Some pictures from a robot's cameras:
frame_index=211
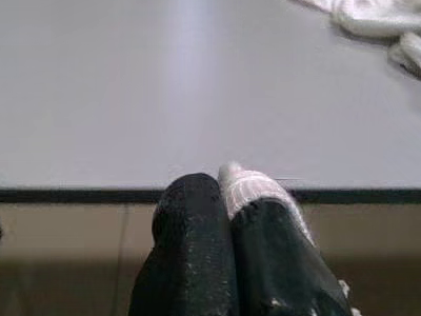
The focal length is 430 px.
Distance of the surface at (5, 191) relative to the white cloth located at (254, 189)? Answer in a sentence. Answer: Measured point to point, the white cloth located at (254, 189) and the surface at (5, 191) are 251 mm apart.
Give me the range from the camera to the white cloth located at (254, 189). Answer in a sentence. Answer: Seen from the camera, the white cloth located at (254, 189) lies at a depth of 82 mm.
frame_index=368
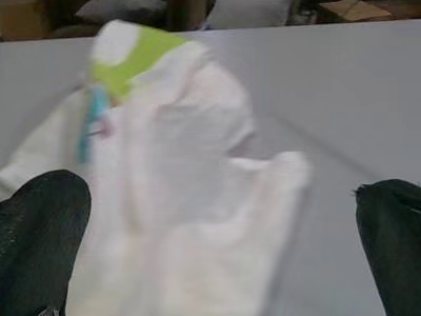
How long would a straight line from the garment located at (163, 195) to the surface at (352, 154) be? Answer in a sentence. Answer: A straight line from the garment located at (163, 195) to the surface at (352, 154) would be 172 mm long.
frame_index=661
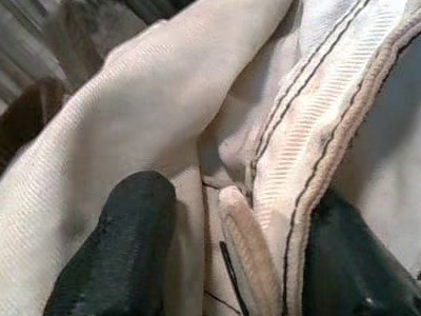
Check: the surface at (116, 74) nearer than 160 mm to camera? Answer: yes
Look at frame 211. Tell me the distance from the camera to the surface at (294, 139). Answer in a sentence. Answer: The camera is separated from the surface at (294, 139) by 353 mm.
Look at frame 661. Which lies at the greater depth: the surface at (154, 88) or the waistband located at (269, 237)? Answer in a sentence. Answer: Between the waistband located at (269, 237) and the surface at (154, 88), the one that lies farther from the camera is the surface at (154, 88).
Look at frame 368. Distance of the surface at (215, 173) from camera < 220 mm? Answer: no
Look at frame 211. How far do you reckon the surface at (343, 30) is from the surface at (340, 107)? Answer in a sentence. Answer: The surface at (343, 30) and the surface at (340, 107) are 235 mm apart.
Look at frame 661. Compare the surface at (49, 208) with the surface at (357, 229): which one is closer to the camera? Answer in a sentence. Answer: Between the surface at (49, 208) and the surface at (357, 229), the one closer to the camera is the surface at (357, 229).
